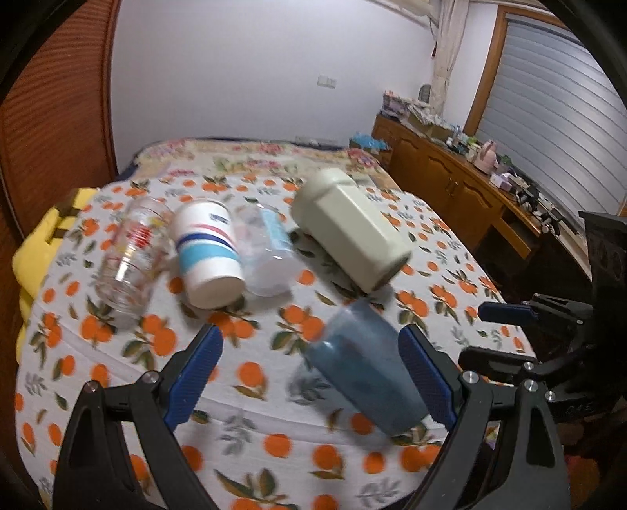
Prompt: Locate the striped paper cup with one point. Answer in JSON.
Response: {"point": [208, 255]}

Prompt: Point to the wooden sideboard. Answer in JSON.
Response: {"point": [451, 184]}

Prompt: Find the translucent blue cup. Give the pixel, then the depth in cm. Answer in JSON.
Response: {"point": [363, 367], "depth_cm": 14.7}

